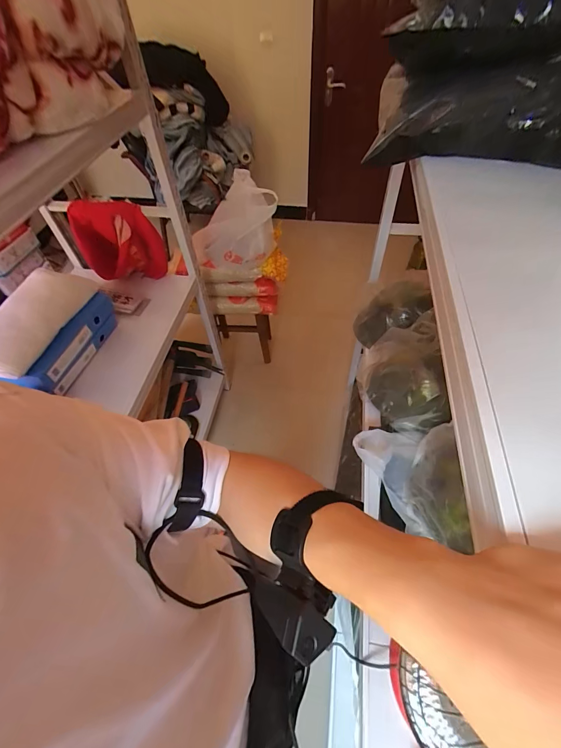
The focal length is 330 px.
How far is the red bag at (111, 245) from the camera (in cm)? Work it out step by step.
Opposite edges: (73, 240), (162, 240)
Real size ≈ 30.0 cm
Size in the image = 162 − 73 = 89 px
Depth = focal length × real size / size in the image = 330 × 30.0 / 89 = 111.2 cm
